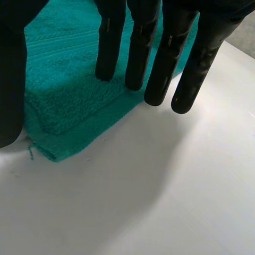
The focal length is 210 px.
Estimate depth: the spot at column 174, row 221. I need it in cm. 10.8 cm
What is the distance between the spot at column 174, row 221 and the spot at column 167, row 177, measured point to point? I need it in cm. 2.6 cm
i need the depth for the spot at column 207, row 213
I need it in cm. 12.1 cm
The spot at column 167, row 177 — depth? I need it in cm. 12.6 cm
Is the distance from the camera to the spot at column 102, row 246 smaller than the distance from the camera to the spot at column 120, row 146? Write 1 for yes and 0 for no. 1
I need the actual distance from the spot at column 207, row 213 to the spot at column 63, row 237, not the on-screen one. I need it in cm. 8.1 cm
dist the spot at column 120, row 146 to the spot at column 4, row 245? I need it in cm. 7.4 cm
